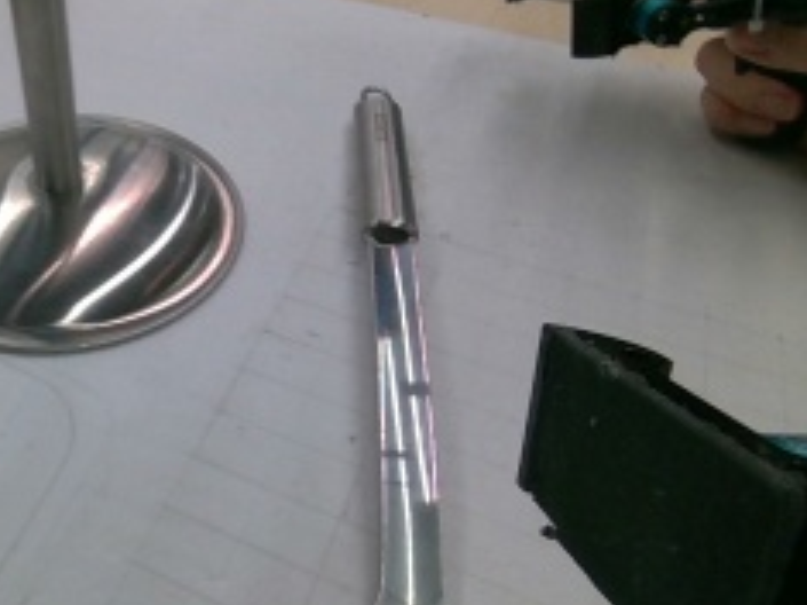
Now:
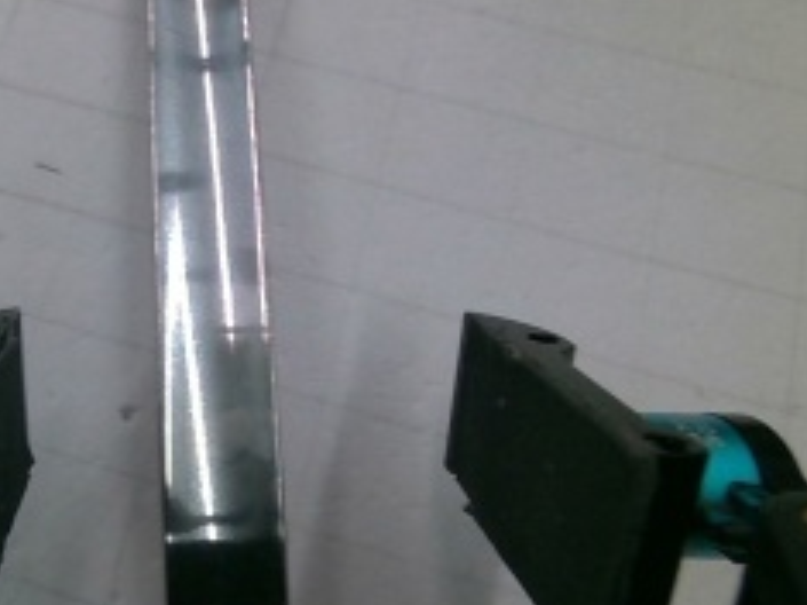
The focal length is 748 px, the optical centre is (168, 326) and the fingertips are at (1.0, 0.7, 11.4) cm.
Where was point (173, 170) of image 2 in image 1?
[385, 321]
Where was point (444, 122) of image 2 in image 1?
[511, 342]
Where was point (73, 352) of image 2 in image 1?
[325, 411]
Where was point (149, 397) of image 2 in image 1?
[364, 435]
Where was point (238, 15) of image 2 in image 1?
[411, 281]
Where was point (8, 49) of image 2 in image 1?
[294, 284]
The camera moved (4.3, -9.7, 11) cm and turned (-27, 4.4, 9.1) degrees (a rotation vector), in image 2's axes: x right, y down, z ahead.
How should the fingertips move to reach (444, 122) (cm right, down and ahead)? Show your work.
In image 1: (511, 342)
Lens distortion: small
Corrected for the turn = (511, 342) rotated by (27, -4.4, -9.1) degrees = (449, -87)
Disparity in y = -87 - 122 = -209 px
Pixels from centre = -87 - 326 = -413 px
Depth = (focal length * move down - pixels from centre * move ahead) / disparity = (748 * (-9.7) - (-413) * 11) / (-209) = (-7255.6 - (-4543)) / (-209) = -2712.6 / (-209) = 13.0 cm
Right of the camera = (x - centre x) * depth / focal length = (444 - 168) * 13.0 / 748 = 4.8 cm
Down from the camera = (y - centre y) * depth / focal length = (122 - 326) * 13.0 / 748 = -3.5 cm
Offset = (right, down, depth) - fingertips = (4.8, -3.5, 13.0) - (1.0, 0.7, 11.4) = (3.8, -4.2, 1.6) cm
Between the fingers? no
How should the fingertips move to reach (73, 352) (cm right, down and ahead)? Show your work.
In image 1: (325, 411)
Lens distortion: small
Corrected for the turn = (325, 411) rotated by (27, -4.4, -9.1) degrees = (256, 25)
Disparity in y = 25 - 352 = -327 px
Pixels from centre = 25 - 326 = -301 px
Depth = (focal length * move down - pixels from centre * move ahead) / disparity = (748 * (-9.7) - (-301) * 11) / (-327) = (-7255.6 - (-3311)) / (-327) = -3944.6 / (-327) = 12.1 cm
Right of the camera = (x - centre x) * depth / focal length = (73 - 168) * 12.1 / 748 = -1.5 cm
Down from the camera = (y - centre y) * depth / focal length = (352 - 326) * 12.1 / 748 = 0.4 cm
Offset = (right, down, depth) - fingertips = (-1.5, 0.4, 12.1) - (1.0, 0.7, 11.4) = (-2.5, -0.3, 0.7) cm
Between the fingers? maybe
